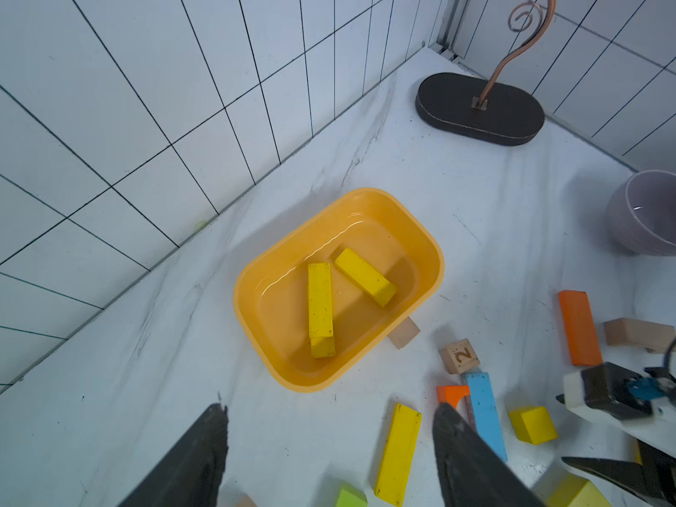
my fingertips and the yellow bar at column 352, row 265, less than 200 millimetres apart? Return a boolean.
false
